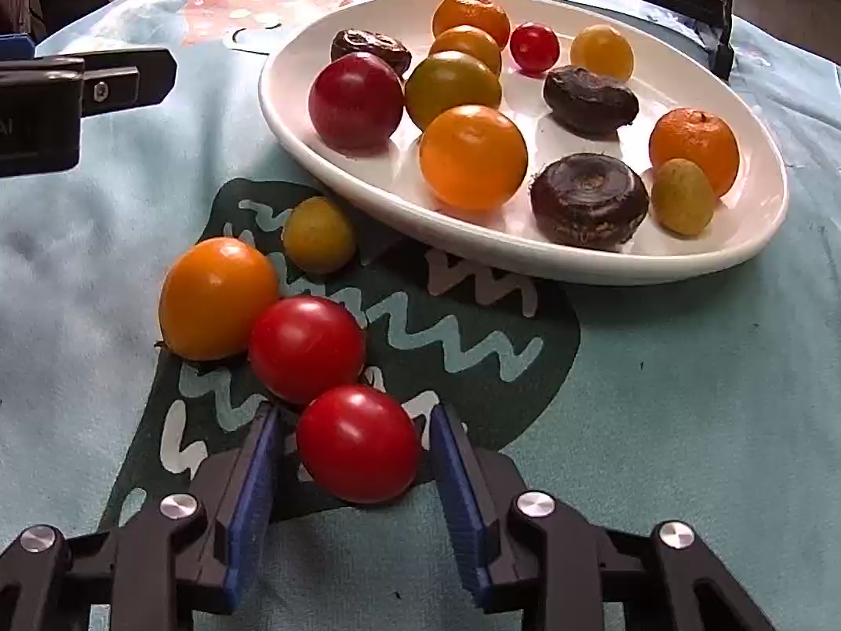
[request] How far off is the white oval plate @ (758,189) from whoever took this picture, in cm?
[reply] 15 cm.
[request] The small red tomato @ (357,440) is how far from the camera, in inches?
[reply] 4 in.
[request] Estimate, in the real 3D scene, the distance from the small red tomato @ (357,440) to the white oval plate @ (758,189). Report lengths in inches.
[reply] 8 in.
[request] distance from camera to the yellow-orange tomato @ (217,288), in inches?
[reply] 5 in.
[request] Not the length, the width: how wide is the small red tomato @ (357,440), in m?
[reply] 0.03 m.
